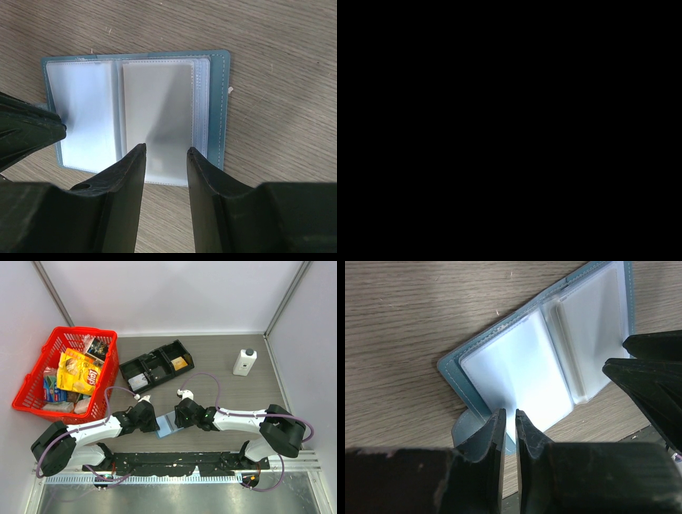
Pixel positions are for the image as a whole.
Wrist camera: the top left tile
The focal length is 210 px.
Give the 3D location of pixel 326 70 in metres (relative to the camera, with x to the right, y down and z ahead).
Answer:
(0.096, -0.034, 0.124)

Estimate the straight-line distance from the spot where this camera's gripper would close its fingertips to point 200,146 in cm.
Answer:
2.6

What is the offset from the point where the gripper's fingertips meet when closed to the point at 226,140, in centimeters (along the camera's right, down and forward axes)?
(4.5, -0.8, 0.2)

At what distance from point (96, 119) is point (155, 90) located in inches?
2.33

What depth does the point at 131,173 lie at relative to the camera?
0.096 meters

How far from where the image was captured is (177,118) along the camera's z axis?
0.493 feet

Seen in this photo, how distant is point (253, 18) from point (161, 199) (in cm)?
15.4

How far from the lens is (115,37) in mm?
158

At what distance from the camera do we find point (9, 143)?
0.146m

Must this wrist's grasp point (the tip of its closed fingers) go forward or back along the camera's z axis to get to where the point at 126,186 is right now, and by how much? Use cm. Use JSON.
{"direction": "back", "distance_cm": 6.3}

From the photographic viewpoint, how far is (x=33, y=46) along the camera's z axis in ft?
0.600

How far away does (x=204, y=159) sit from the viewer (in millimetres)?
115

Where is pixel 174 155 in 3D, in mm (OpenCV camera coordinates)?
(4, 23, 159)

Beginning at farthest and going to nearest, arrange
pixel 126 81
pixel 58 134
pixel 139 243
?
pixel 139 243, pixel 58 134, pixel 126 81

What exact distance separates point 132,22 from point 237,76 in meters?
0.086

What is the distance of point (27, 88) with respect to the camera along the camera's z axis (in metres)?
0.196

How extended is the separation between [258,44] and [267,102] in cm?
3.8

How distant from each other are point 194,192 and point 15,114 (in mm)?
132

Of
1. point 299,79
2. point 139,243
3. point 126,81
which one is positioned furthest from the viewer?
point 139,243

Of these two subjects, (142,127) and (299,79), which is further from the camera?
(142,127)

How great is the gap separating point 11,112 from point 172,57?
118mm

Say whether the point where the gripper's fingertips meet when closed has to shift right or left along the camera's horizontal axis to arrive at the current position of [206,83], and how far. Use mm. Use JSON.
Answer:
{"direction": "right", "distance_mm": 28}

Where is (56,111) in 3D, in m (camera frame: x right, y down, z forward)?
(-0.101, -0.014, 0.184)

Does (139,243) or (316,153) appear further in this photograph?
(139,243)

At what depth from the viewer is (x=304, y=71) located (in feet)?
0.418

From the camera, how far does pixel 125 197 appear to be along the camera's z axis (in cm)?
8.4

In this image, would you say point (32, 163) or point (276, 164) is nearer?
point (276, 164)
